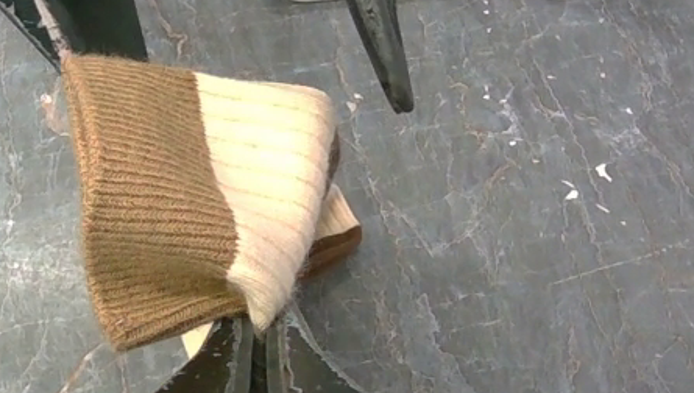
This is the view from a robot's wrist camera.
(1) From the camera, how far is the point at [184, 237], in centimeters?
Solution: 11.7 cm
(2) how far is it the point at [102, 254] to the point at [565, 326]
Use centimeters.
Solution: 28.7 cm
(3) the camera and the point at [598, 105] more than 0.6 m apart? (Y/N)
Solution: N
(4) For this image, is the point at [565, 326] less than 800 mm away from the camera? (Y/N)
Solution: Y
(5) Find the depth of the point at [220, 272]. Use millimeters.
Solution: 122 mm
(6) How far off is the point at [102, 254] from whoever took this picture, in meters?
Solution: 0.110 m
